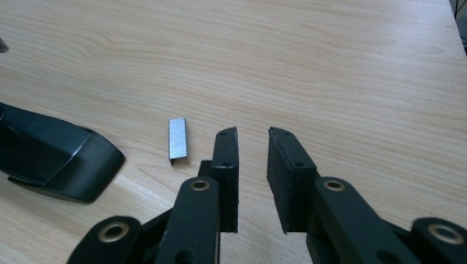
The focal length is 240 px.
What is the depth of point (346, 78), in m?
0.216
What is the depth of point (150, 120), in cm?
19.2
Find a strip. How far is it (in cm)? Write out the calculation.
Position in the image: (177, 139)
Endpoints: (169, 140), (186, 140)
Apparent size = 186 - 169 = 17 px
Physical size: about 1.2 cm
Depth = focal length * physical size / apparent size = 240 * 1.2 / 17 = 16.9 cm
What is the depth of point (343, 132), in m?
0.179
